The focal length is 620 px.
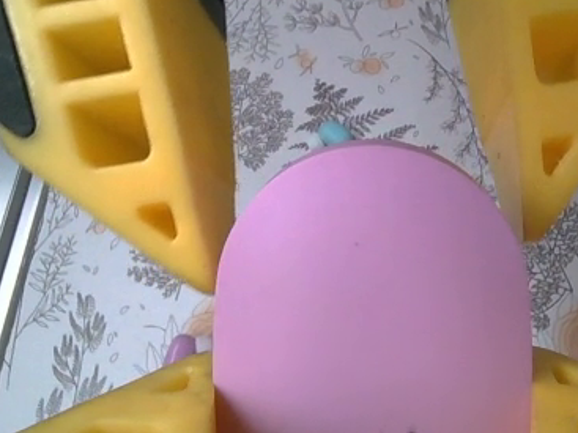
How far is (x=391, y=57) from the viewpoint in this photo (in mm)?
392

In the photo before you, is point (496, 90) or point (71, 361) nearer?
point (496, 90)

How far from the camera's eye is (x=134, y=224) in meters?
0.094

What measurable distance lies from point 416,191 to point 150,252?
0.043 m

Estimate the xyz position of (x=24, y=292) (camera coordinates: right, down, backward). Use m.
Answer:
(-0.144, 0.040, -0.362)

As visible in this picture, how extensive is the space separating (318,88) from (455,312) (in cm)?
33.0

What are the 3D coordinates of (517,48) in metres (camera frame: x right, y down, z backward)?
(0.031, -0.023, -0.080)

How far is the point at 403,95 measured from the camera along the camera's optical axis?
0.379 m

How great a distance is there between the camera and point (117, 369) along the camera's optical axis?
337mm

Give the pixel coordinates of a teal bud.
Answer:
[336, 134]

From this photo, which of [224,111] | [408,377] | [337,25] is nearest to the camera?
[408,377]

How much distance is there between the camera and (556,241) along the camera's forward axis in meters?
0.329

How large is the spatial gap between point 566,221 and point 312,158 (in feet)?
0.981

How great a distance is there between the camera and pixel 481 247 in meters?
0.073

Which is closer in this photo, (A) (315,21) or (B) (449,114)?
(B) (449,114)

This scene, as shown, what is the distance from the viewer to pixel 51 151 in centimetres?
9.2

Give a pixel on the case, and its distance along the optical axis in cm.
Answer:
[372, 326], 7.5 cm

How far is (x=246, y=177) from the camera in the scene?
37.1cm

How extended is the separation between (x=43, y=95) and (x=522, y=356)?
0.242ft
